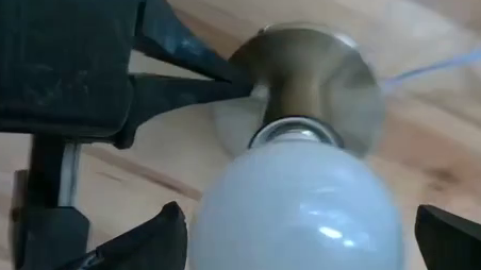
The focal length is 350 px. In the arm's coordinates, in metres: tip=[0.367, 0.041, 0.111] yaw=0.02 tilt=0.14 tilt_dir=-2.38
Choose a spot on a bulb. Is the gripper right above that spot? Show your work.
Bulb: pixel (298, 246)
Where the gripper would land: (304, 220)
Offset right in the picture ≈ -0.001 m
Offset up in the picture ≈ 0.007 m (as if seen from straight overhead; perspective puts the point's pixel below the landing spot)
Picture right, in the arm's axes = (cos(yaw), sin(yaw)) = (cos(0.02), sin(0.02)) = (1.000, 0.020)
Picture up, in the arm's axes = (-sin(yaw), cos(yaw)) = (-0.020, 1.000)
Move = offset right × picture right + offset up × picture up = -0.001 × (1.000, 0.020) + 0.007 × (-0.020, 1.000) = (-0.001, 0.007) m
Target = tip + move = (0.367, 0.041) + (-0.001, 0.007) = (0.366, 0.048) m
Length of the move = √((-0.001)² + 0.007²) = 0.007 m
Lined up (within 0.02 m)? 0.007 < 0.02, so yes
